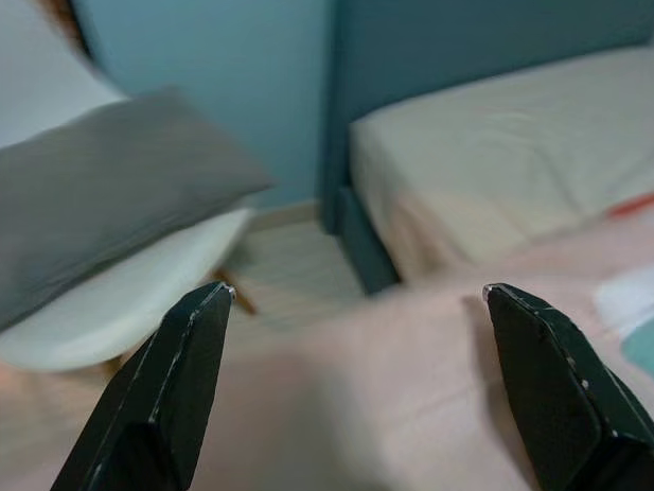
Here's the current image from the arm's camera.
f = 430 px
### what depth is the surface at (192, 373) at
Roughly is fine. Don't use digits.
three inches

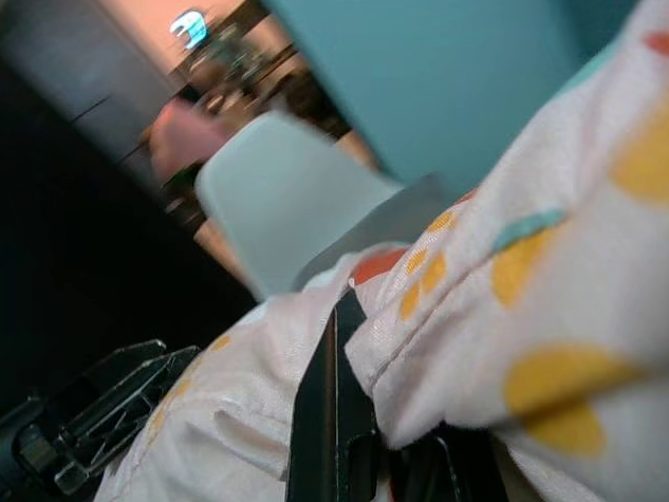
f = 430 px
### what depth is the surface at (507, 15) at
Roughly is fine. Don't use digits.
thirty-one inches

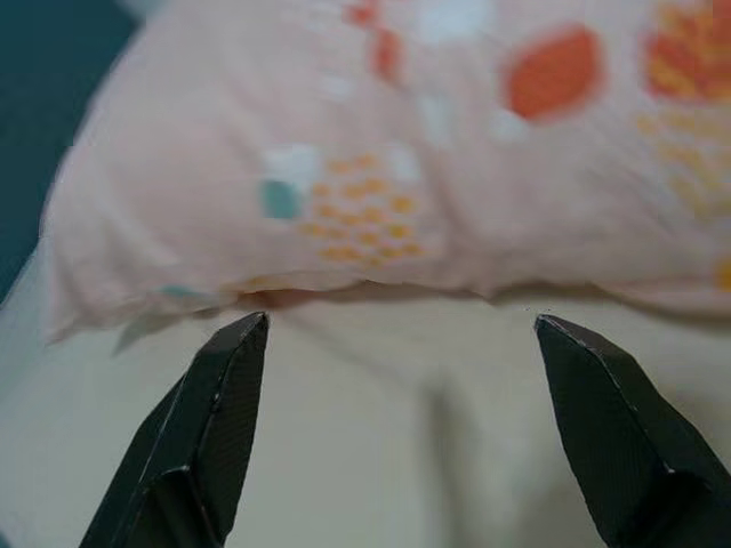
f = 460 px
### what depth is the surface at (479, 416) at
Roughly is fine. Don't use digits.
eight inches

